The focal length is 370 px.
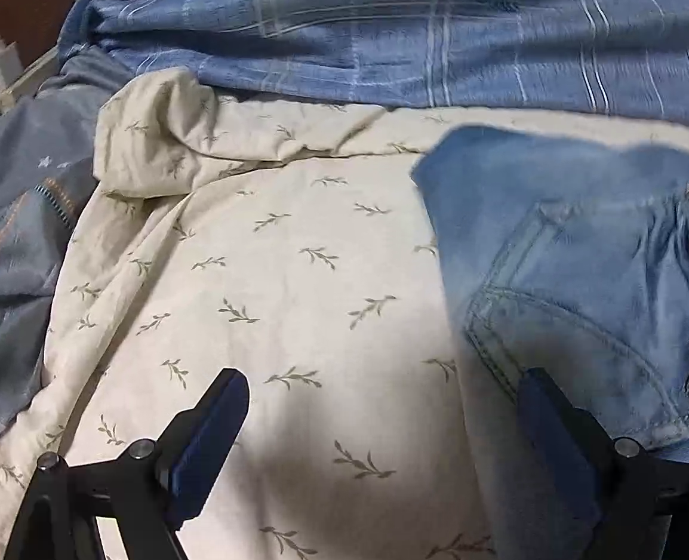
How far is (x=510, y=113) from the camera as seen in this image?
27.0 cm

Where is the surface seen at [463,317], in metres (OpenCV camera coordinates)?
(0.044, 0.014, 0.130)

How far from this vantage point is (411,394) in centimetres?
14.9

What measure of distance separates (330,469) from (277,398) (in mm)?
41

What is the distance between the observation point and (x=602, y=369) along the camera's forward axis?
9.5 centimetres

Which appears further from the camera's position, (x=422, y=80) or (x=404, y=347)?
(x=422, y=80)

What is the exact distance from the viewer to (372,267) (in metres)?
0.199

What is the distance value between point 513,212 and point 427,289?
61 millimetres

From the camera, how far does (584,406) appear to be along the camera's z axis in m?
0.093

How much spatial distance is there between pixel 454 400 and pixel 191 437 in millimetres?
107

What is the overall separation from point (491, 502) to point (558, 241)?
0.100 m

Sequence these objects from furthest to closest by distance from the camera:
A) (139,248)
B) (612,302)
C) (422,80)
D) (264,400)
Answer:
1. (422,80)
2. (139,248)
3. (264,400)
4. (612,302)

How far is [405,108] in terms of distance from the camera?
297 mm

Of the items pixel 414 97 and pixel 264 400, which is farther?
pixel 414 97

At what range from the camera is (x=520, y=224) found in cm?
13.4

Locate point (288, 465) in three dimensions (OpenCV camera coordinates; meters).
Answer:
(-0.025, 0.077, 0.138)

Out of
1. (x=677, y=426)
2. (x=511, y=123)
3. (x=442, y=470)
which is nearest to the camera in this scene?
(x=677, y=426)

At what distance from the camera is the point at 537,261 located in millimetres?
123

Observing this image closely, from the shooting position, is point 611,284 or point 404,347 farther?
point 404,347

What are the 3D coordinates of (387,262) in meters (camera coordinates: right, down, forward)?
(0.023, -0.010, 0.199)

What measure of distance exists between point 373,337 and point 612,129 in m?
0.283

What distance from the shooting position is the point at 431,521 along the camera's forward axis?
115 mm

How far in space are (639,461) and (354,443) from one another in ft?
0.356
